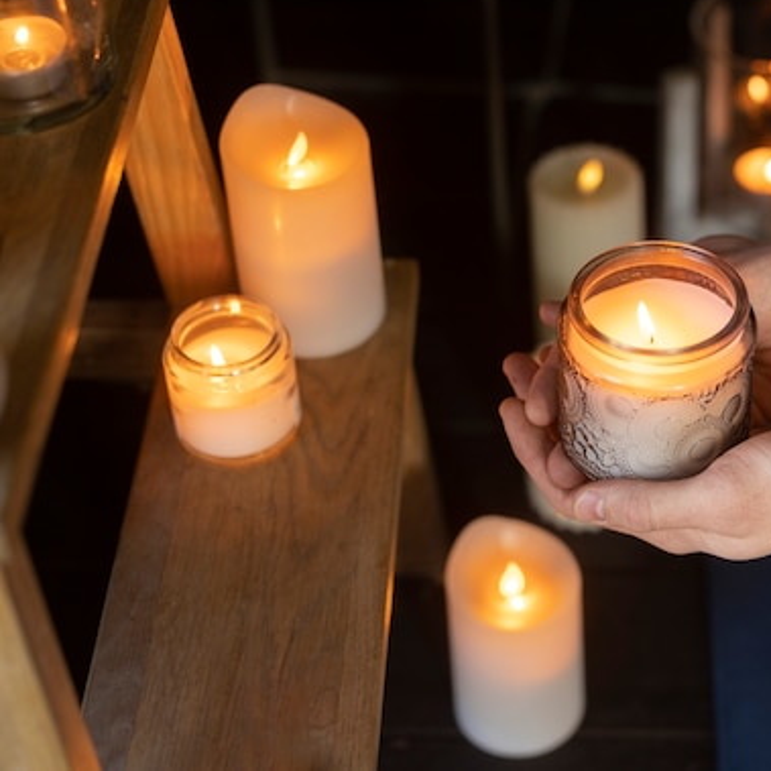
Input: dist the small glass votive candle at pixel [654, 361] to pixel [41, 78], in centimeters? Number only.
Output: 28.7
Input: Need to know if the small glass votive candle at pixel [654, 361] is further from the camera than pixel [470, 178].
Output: No.
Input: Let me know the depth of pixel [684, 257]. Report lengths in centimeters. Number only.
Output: 114.1
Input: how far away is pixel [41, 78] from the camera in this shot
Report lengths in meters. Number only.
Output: 1.127
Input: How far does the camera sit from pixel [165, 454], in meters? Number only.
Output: 1.286
